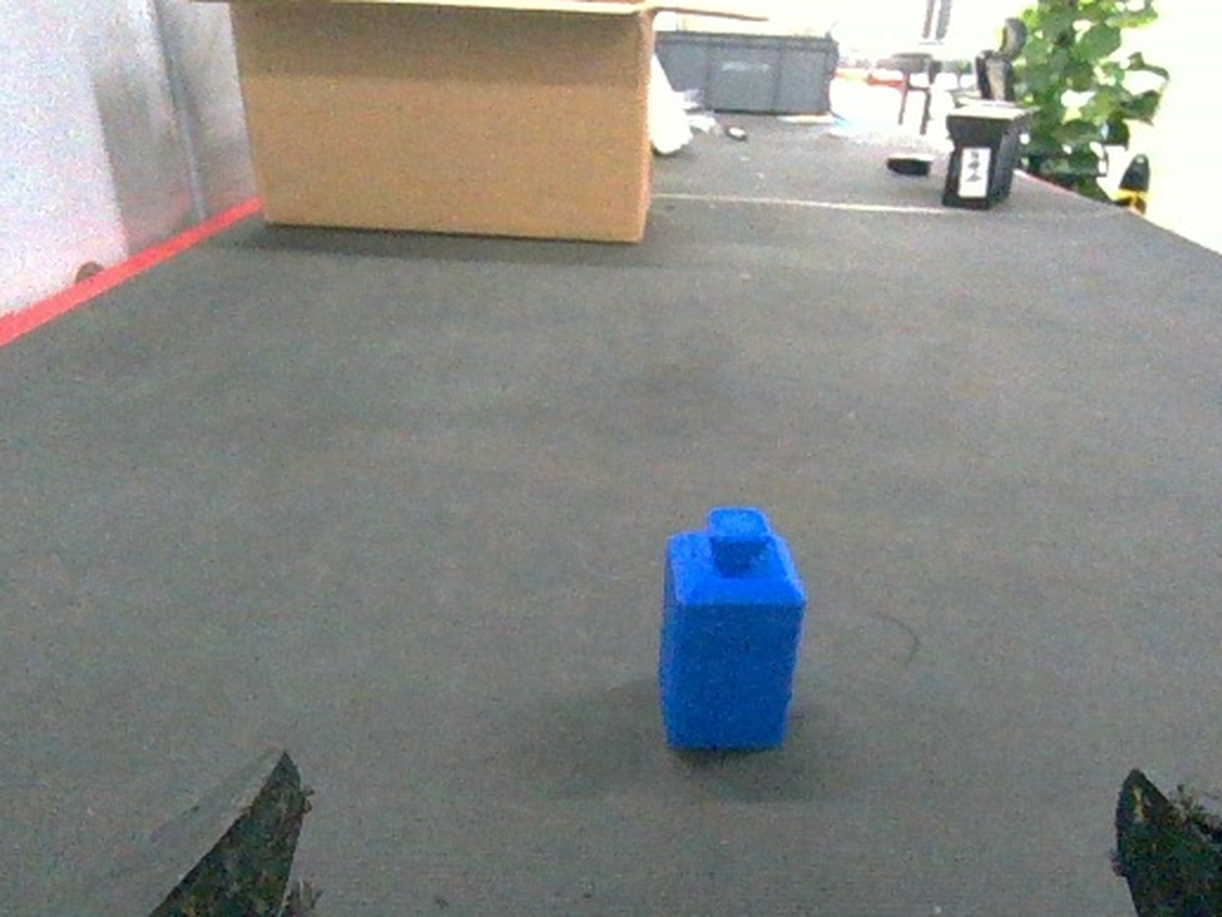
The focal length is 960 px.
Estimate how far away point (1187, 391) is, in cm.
76.4
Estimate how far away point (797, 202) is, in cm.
148.0
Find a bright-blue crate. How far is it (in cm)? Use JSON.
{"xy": [733, 613], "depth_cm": 33.3}
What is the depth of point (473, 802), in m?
0.340
